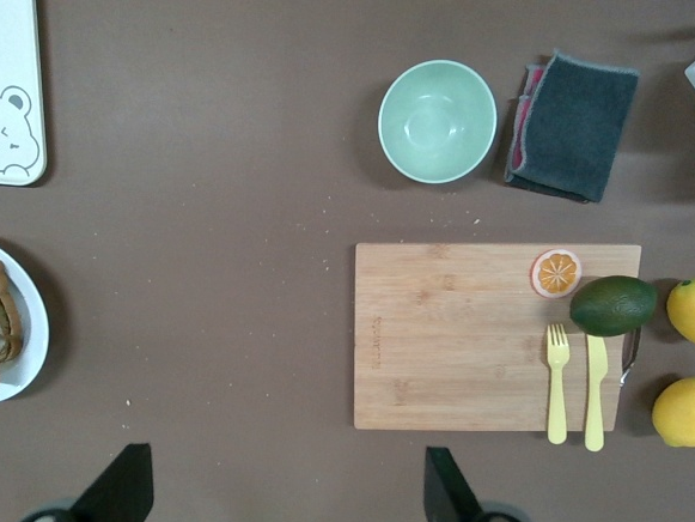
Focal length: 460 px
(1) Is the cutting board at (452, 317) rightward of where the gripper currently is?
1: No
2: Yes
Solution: 2
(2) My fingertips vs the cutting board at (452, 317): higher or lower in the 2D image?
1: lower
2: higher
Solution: 1
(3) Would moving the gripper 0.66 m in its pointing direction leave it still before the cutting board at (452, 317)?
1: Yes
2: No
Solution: 2
